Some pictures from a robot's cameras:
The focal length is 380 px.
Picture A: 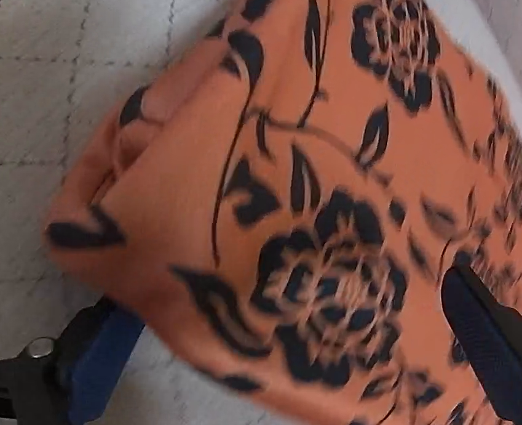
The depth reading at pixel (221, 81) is 10 cm.
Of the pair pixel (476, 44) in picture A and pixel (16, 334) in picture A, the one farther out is pixel (476, 44) in picture A.
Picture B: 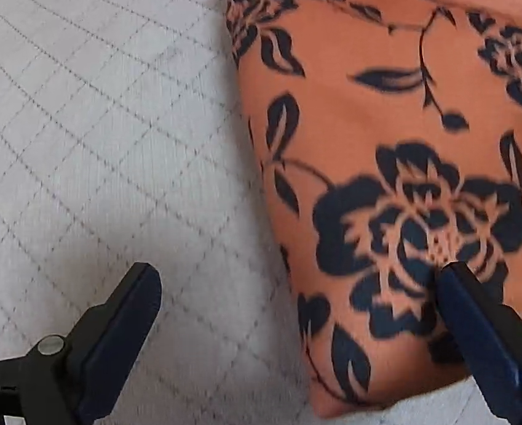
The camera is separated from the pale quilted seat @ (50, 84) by 23 cm.
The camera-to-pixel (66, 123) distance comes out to 21 cm.
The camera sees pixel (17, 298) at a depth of 17 cm.
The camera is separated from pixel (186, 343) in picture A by 10 cm.
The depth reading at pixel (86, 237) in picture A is 8 cm.
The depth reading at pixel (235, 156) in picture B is 19 cm.
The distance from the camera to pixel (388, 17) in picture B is 16 cm.
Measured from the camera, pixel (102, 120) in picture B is 21 cm away.
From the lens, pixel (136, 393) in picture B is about 15 cm away.
